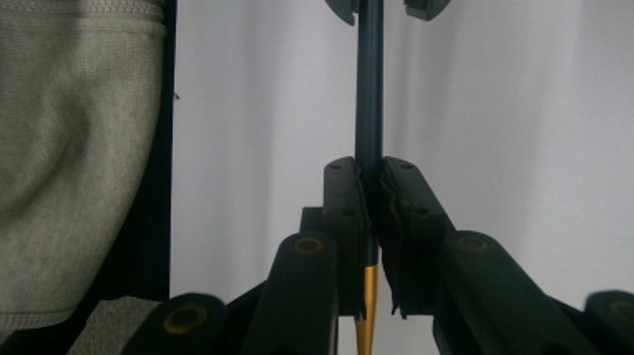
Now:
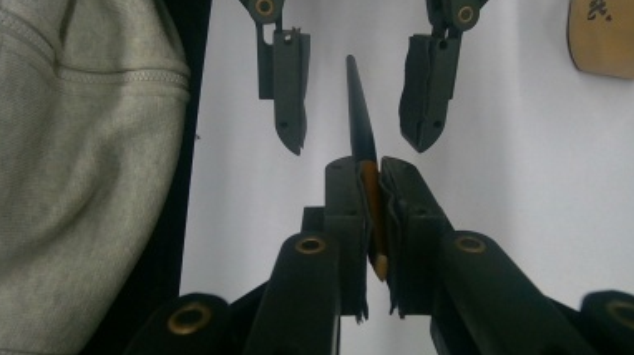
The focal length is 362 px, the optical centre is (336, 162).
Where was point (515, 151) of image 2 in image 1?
[553, 124]
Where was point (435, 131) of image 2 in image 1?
moved
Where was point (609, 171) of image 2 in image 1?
out of view
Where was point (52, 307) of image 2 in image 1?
[39, 270]
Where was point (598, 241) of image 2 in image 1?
[624, 225]
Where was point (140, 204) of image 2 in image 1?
[120, 162]
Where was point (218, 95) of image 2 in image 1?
[198, 42]
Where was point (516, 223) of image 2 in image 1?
[540, 204]
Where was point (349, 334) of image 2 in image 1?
hidden
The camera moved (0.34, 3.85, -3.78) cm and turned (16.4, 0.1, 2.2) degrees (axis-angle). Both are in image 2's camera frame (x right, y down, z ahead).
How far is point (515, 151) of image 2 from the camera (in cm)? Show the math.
Same point in image 1: (553, 124)
Lens distortion: small
Corrected for the turn = (553, 124) rotated by (-16.4, -0.1, -2.2) degrees = (554, 220)
Disparity in y = 220 − 151 = 69 px
Pixels from centre = 220 − 162 = 58 px
Depth = (focal length × move down − pixels from centre × move ahead) / disparity = (362 × 3.85 − 58 × (-3.78)) / 69 = (1393.7 − (-219.24)) / 69 = 1612.94 / 69 = 23.4 cm
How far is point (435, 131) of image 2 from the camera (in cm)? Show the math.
Same point in image 1: it moved, so can't triangulate
Depth ≈ 13.5 cm
